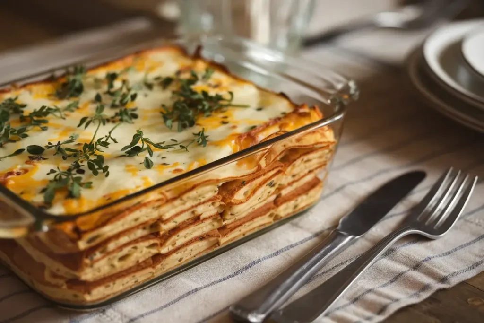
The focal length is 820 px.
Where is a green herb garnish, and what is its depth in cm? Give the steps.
Position in the image: (194, 102)
Edge pixels: (162, 115), (231, 92)
Size in pixels = sqrt((231 - 162)**2 + (115 - 92)**2) = 73 px
Physical size ~ 4.7 cm
Distance = focal length * physical size / size in pixels = 820 * 4.7 / 73 = 52.8 cm
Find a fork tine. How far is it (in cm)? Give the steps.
Position in the image: (459, 205)
Edge pixels: (439, 235), (475, 176)
Size in pixels = sqrt((475 - 439)**2 + (235 - 176)**2) = 69 px
Physical size ~ 4.3 cm
Distance = focal length * physical size / size in pixels = 820 * 4.3 / 69 = 51.1 cm
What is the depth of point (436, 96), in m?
0.589
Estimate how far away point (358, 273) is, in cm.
45.9
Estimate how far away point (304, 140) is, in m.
0.497
